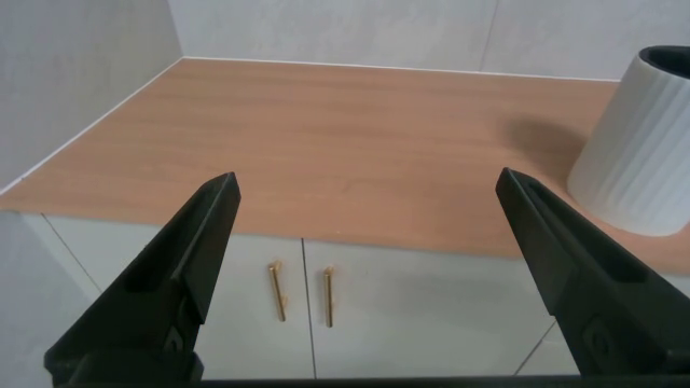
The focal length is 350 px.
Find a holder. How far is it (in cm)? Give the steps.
Location: (636, 140)
Edges: (628, 68), (628, 231)
Size in the image = 231 - 68 = 163 px
Physical size: about 21.3 cm
Distance from the camera = focal length * physical size / size in the image = 350 * 21.3 / 163 = 45.7 cm
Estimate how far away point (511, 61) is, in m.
0.869
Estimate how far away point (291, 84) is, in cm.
81.0
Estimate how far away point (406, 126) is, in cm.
66.9
